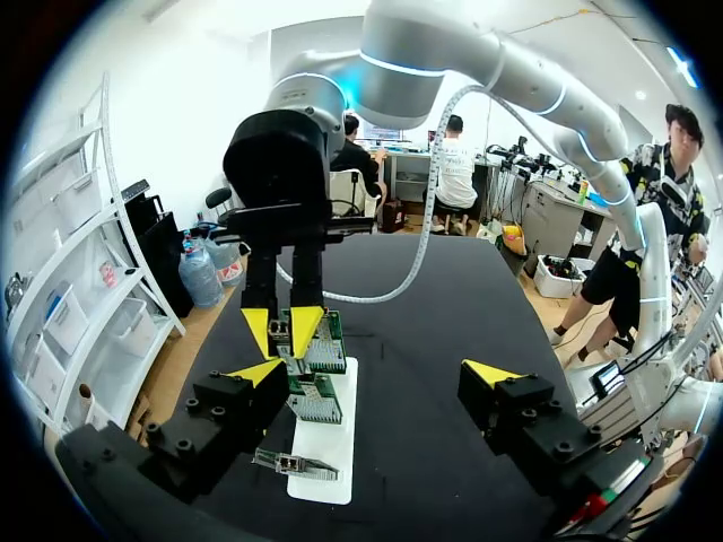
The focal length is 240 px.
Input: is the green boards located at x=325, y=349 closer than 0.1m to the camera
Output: no
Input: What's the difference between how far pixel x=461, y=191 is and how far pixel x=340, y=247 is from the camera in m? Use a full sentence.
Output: The range offset of pixel x=461, y=191 beyond pixel x=340, y=247 is 1.22m.
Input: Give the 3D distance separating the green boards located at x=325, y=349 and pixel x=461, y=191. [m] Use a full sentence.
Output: Measured point to point, the green boards located at x=325, y=349 and pixel x=461, y=191 are 1.95m apart.
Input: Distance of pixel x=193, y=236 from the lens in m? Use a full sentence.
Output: The depth of pixel x=193, y=236 is 1.47m.
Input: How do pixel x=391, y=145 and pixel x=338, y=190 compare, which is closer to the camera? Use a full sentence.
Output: Out of pixel x=391, y=145 and pixel x=338, y=190, closest to the camera is pixel x=338, y=190.
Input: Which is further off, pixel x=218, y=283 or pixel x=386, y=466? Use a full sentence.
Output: Of pixel x=218, y=283 and pixel x=386, y=466, the one with the larger depth is pixel x=218, y=283.
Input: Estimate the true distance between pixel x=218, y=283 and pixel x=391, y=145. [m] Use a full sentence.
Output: The Euclidean distance from pixel x=218, y=283 to pixel x=391, y=145 measures 2.17m.
